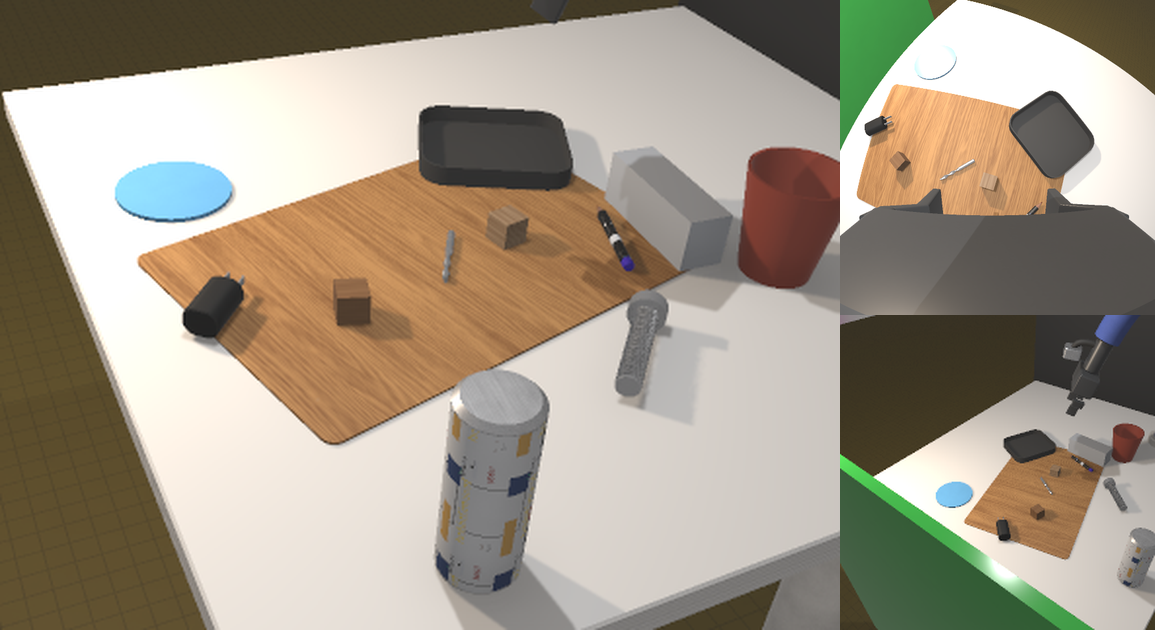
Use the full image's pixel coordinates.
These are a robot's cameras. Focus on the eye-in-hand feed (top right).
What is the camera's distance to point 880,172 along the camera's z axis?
1.113 ft

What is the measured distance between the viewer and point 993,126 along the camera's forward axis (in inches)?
14.09

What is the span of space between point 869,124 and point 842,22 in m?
0.303

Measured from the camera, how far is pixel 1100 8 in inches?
49.81

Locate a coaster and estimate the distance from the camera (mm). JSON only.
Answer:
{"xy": [935, 62], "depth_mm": 378}

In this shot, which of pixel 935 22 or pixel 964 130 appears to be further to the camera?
pixel 935 22

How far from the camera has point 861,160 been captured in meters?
0.344

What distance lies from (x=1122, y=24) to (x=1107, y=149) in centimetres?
187.2

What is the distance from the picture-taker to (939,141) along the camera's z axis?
35.1 centimetres

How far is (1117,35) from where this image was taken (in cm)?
120.4

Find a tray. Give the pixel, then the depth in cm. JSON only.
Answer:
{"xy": [1051, 134], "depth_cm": 35.4}

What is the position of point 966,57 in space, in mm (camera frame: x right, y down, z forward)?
(-72, -228, 385)

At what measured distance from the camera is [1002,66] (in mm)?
383

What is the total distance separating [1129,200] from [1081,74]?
1.015ft

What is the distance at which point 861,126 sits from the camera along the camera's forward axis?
357 mm

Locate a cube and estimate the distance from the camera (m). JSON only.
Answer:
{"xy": [988, 180], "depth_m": 0.317}

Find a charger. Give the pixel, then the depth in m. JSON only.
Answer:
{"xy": [876, 125], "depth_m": 0.329}

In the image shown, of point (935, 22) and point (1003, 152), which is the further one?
point (935, 22)

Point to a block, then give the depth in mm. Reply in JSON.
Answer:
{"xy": [900, 161], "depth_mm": 318}

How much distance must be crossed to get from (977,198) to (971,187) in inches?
0.88

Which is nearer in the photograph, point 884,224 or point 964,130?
point 884,224

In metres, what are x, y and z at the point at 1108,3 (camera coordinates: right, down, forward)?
(1.223, -1.667, 1.294)
